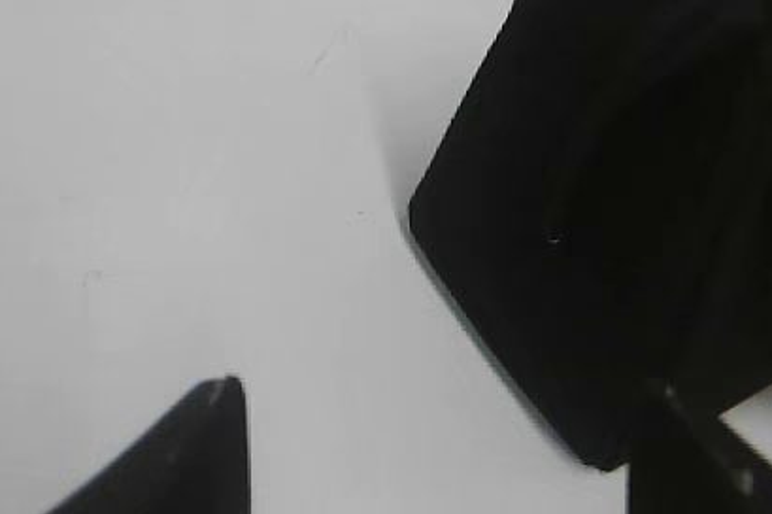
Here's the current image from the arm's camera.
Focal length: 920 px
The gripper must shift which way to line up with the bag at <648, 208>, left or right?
right

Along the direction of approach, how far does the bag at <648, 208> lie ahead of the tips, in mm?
188 millimetres

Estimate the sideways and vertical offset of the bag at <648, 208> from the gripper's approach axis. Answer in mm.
71 millimetres right and 38 millimetres down

